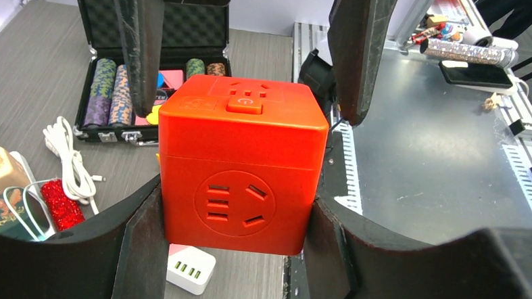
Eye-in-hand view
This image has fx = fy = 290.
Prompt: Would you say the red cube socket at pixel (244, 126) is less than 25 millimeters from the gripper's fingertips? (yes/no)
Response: no

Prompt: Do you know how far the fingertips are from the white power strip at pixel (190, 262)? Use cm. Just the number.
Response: 10.3

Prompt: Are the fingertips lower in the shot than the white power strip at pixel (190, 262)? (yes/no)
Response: no

